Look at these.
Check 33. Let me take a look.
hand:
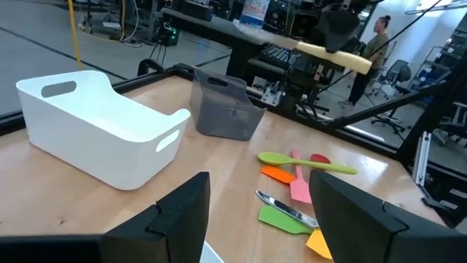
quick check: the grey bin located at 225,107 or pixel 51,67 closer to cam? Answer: Going with the grey bin located at 225,107.
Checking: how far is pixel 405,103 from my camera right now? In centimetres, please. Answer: Looks like 65.8 cm.
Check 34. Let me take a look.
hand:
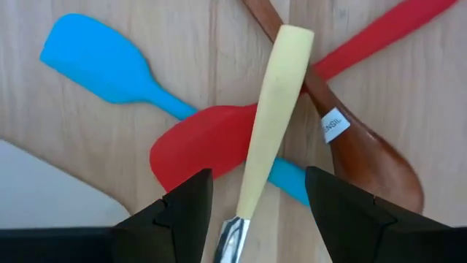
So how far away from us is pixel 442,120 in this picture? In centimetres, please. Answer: It's roughly 12.0 cm from the lens.
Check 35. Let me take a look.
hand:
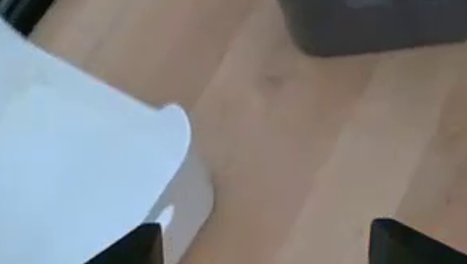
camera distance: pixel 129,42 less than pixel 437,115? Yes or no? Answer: no
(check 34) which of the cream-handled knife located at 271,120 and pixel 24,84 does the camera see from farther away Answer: Pixel 24,84 is deeper.
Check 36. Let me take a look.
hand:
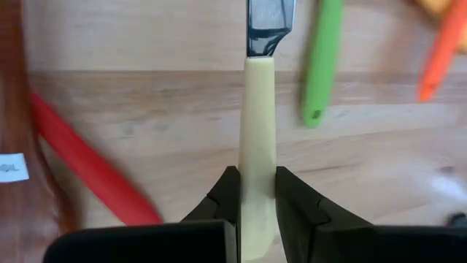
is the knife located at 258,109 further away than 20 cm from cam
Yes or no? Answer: no
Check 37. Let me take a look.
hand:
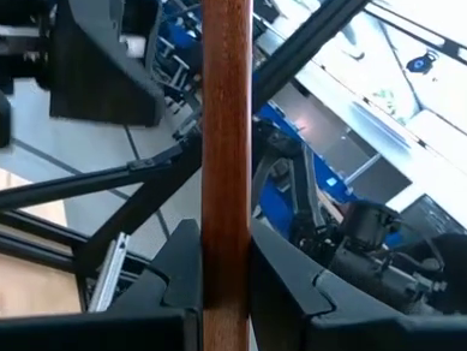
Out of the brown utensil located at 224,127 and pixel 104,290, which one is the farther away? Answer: My answer is pixel 104,290.
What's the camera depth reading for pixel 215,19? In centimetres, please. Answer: 8.4 cm.
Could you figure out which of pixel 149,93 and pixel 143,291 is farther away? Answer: The more distant is pixel 149,93.
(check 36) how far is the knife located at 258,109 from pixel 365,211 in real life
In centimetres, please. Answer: approx 18.7 cm
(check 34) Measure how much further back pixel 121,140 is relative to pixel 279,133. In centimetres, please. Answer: The gap is 2.1 cm.
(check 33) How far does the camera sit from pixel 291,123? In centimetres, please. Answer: About 71.6 cm.
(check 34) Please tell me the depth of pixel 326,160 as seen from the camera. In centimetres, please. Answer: About 13.6 cm from the camera.
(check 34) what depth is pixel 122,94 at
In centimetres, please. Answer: It's roughly 12.2 cm from the lens.
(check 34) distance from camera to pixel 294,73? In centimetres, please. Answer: Its depth is about 10.0 cm.
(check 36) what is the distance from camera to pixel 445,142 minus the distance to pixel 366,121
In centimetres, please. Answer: 4.4 cm behind.
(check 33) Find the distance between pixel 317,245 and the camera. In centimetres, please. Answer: I'd estimate 31.1 cm.
